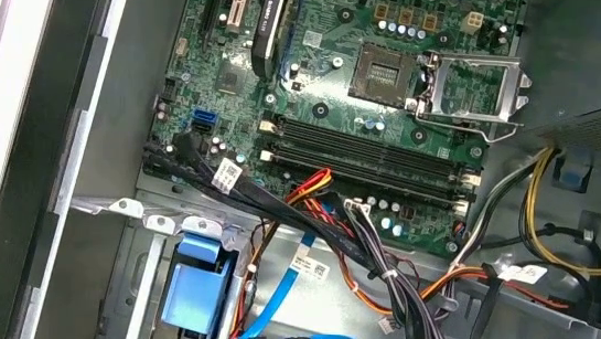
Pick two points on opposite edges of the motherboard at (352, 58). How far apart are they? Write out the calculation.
Actual size ≈ 24.8 cm
Opposite edges: (185, 11), (516, 105)
Size in pixels = √((516 - 185)² + (105 - 11)²) = 344 px
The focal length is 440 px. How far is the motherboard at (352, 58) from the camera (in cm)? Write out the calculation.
Depth = focal length × actual size / size in pixels = 440 × 24.8 / 344 = 31.7 cm
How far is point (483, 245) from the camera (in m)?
0.324
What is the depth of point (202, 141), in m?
0.307
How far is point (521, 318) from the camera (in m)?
0.227
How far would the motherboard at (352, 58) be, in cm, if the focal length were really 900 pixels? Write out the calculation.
Depth = focal length × actual size / size in pixels = 900 × 24.8 / 344 = 64.9 cm
